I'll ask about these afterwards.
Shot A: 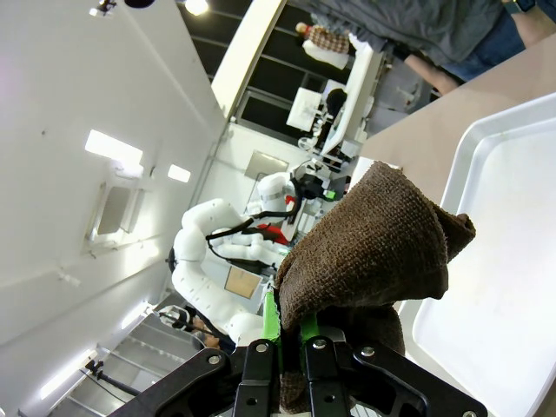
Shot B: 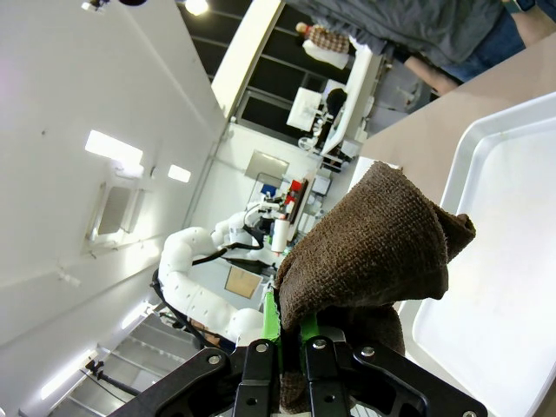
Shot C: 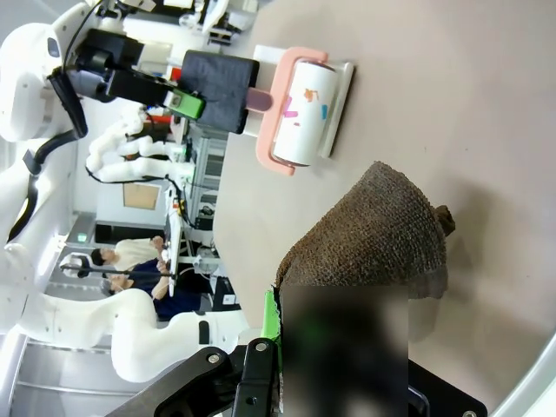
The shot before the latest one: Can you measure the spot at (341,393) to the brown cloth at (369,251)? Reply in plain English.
In the real scene, the spot at (341,393) and the brown cloth at (369,251) are separated by 0.05 m, point to point.
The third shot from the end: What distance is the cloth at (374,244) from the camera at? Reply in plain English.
The distance between the lens and the cloth at (374,244) is 0.10 m.
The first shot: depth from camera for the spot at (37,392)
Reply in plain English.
The estimated depth of the spot at (37,392) from the camera is 2.08 m.
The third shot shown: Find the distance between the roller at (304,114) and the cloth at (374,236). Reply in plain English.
Straight-line distance, the roller at (304,114) to the cloth at (374,236): 0.22 m.
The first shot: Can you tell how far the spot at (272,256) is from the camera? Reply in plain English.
The distance from the camera to the spot at (272,256) is 2.49 m.
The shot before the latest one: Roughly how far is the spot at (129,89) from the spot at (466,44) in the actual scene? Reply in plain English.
Going straight from the spot at (129,89) to the spot at (466,44) covers 2.72 m.
